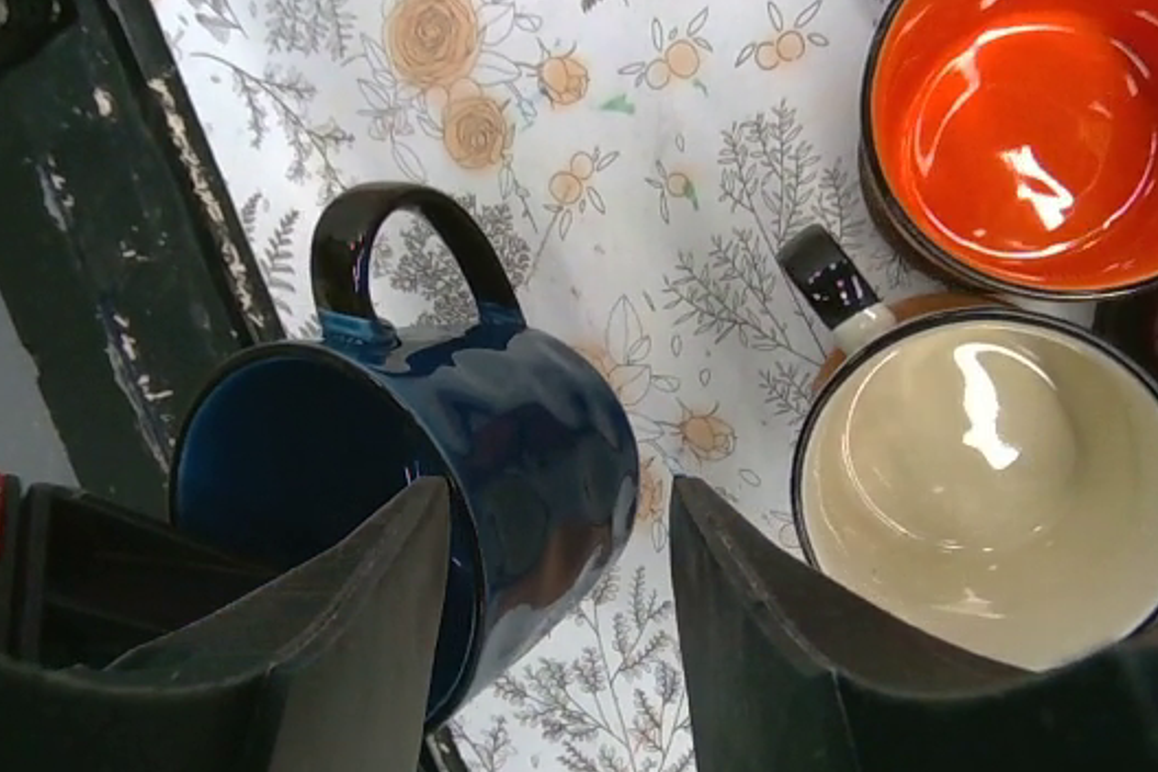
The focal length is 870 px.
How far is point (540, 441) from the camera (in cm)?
18.7
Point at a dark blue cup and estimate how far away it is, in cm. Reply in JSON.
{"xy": [305, 437], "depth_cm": 22.5}
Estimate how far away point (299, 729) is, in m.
0.067
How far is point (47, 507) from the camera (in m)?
0.162
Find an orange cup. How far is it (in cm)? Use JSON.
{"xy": [1064, 77], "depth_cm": 24.9}
